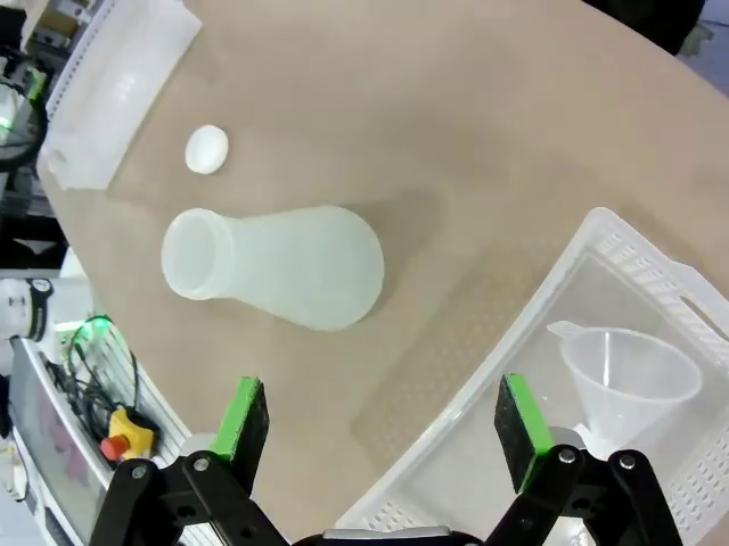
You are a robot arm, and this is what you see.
Measured from the camera, the funnel at pixel column 627, row 369 is 263mm away.
Measured in 3D, the distance from the funnel at pixel column 627, row 369 to the spot at pixel column 149, row 480 is 307mm.
The distance between the lens and the spot at pixel column 514, row 428 is 113mm.
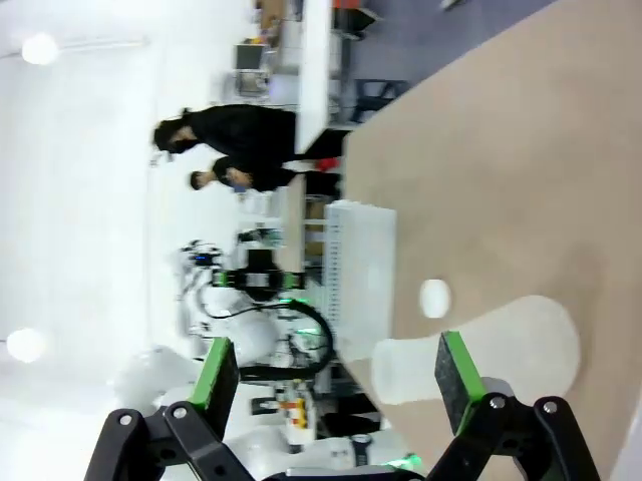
Measured from the camera, the disc at pixel column 434, row 296 is 479mm away.
Measured in 3D, the distance from the flask at pixel column 482, row 346 to the disc at pixel column 434, row 296 is 239mm.
The distance between the lens and the flask at pixel column 482, row 346 is 243mm.
